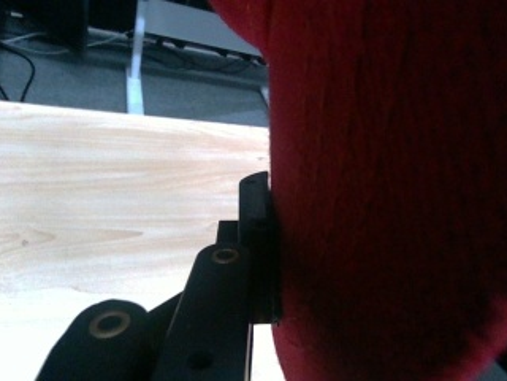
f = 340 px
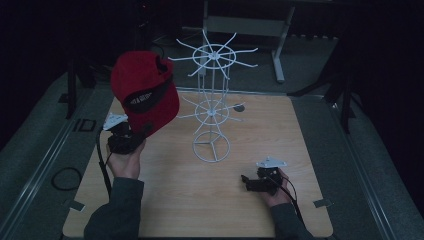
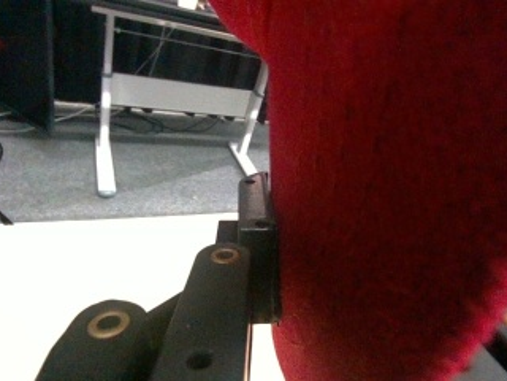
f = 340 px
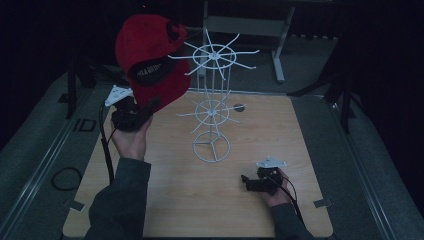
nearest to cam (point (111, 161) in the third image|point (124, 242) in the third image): Point (124, 242) in the third image
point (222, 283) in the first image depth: 0.065 m
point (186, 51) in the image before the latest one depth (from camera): 1.651 m
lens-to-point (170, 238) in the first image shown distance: 0.317 m
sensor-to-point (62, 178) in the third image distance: 1.358 m
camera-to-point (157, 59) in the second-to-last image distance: 1.621 m
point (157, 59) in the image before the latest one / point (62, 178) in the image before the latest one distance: 0.706 m
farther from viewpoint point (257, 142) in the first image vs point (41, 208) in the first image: Point (257, 142) in the first image
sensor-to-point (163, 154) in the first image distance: 0.398 m
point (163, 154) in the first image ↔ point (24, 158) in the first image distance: 0.139 m
